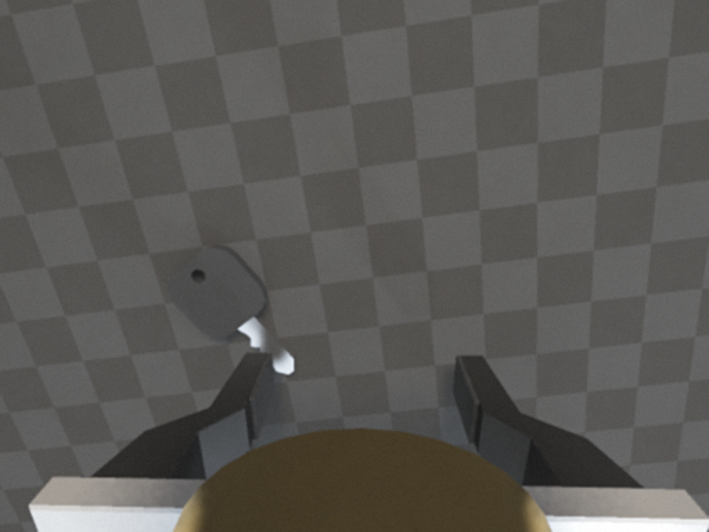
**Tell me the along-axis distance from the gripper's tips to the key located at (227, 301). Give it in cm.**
around 0.7 centimeters

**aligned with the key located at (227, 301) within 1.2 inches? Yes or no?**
no

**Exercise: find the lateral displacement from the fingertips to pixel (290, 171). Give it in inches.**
left 0.8 inches

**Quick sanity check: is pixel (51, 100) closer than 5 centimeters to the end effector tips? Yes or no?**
no

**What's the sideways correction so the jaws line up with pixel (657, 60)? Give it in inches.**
right 2.7 inches

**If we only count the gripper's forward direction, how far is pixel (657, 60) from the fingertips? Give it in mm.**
around 14 millimeters

